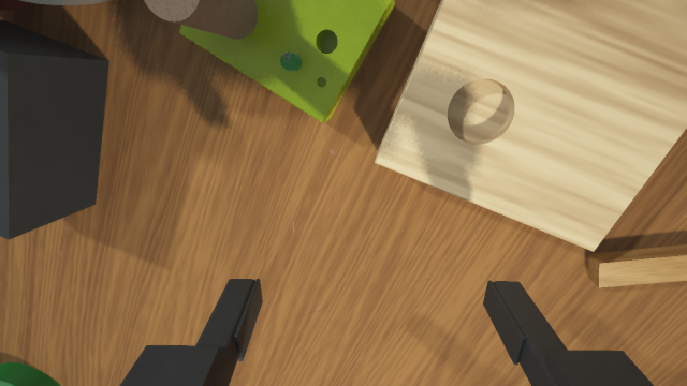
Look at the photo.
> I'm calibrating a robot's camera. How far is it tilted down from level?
Approx. 70 degrees.
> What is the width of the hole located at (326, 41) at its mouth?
Approx. 0.01m.
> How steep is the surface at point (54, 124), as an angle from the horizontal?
Approx. 90 degrees.
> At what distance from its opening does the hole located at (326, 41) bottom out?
Approx. 0.01m.
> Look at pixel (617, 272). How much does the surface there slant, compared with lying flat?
Approx. 0 degrees.
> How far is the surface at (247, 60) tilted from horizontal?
Approx. 0 degrees.
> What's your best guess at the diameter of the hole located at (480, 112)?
Approx. 0.03m.
